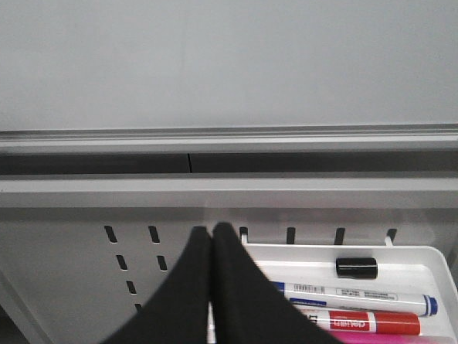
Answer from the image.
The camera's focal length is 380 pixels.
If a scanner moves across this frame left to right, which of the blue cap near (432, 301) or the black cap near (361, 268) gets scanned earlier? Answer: the black cap
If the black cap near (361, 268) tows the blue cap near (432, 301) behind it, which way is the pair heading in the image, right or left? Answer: left
